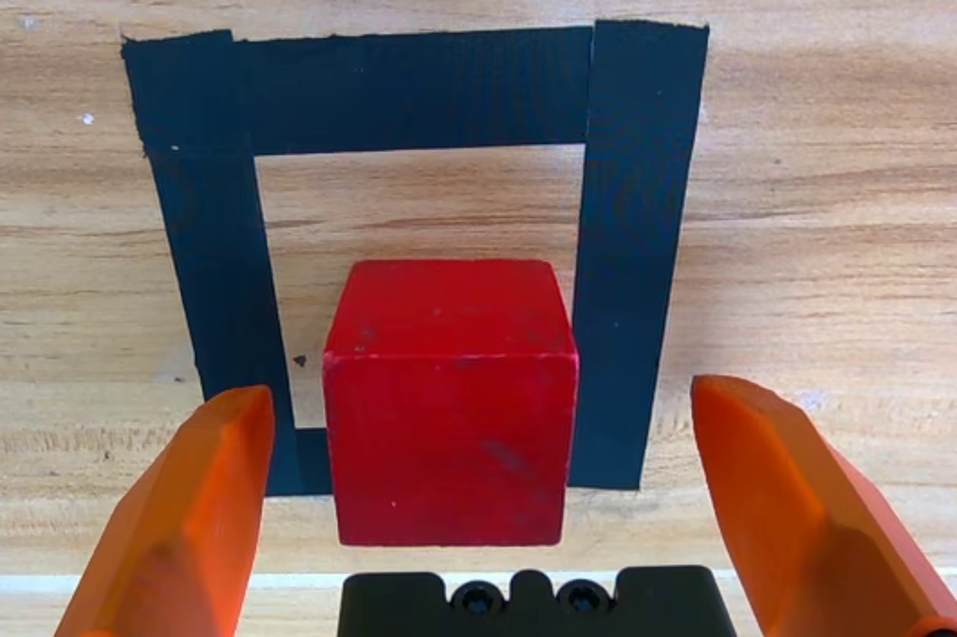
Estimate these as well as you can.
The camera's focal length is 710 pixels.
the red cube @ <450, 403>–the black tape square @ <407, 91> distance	5.9 centimeters.
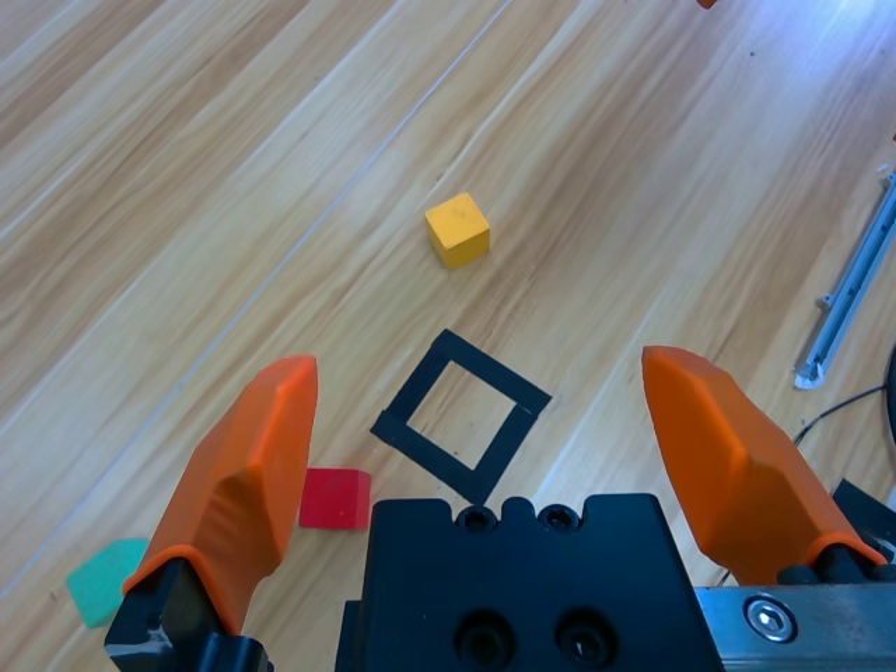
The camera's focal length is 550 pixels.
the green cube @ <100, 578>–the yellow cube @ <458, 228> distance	35.4 centimeters.
